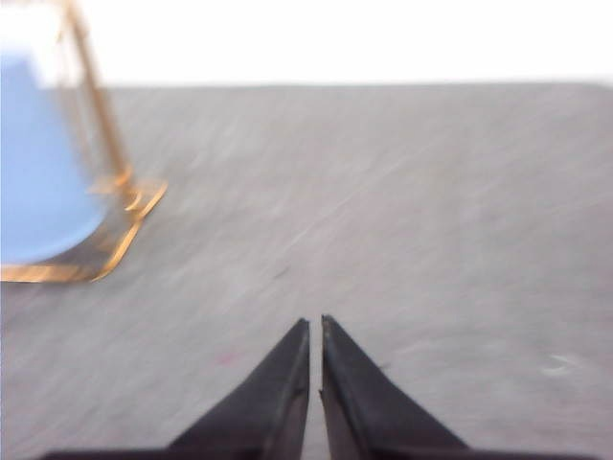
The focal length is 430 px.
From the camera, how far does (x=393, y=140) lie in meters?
0.494

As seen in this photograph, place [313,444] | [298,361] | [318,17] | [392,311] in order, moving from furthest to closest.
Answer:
[318,17]
[392,311]
[313,444]
[298,361]

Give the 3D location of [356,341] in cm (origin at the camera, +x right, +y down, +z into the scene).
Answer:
(2.5, 6.8, 26.0)

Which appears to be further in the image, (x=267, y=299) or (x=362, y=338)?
(x=267, y=299)

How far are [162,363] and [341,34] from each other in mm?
544

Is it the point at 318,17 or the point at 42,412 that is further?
the point at 318,17

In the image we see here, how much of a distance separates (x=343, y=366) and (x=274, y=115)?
51.2cm

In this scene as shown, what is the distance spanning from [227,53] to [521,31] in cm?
42.8

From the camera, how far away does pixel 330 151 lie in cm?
47.5

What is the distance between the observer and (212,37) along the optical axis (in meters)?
0.652

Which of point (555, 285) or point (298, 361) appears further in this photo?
point (555, 285)

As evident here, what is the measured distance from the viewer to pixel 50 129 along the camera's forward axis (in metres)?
0.264

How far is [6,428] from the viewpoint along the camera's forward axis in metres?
0.218

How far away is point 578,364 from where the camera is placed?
24.2cm

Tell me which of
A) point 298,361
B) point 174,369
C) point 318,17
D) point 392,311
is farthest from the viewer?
point 318,17

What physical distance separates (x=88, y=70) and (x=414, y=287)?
0.263 m

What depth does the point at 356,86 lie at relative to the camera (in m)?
0.656

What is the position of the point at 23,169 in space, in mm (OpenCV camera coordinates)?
(-168, -34, 251)

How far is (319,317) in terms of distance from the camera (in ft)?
0.907

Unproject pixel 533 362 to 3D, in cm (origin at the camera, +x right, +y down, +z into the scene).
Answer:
(12.2, 7.5, 24.4)

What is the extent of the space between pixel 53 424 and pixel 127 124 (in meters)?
0.423

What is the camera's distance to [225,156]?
47.3cm

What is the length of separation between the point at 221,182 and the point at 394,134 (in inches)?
8.39
